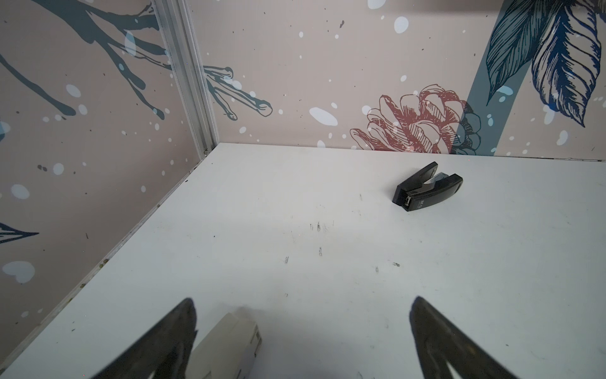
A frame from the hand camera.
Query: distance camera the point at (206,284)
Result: 21.9cm.
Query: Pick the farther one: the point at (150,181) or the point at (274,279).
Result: The point at (150,181) is farther.
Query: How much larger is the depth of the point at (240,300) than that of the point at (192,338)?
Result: Roughly 11.3cm farther from the camera.
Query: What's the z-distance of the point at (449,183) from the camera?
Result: Approximately 30.5cm.
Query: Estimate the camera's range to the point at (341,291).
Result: The depth is 21.2cm.
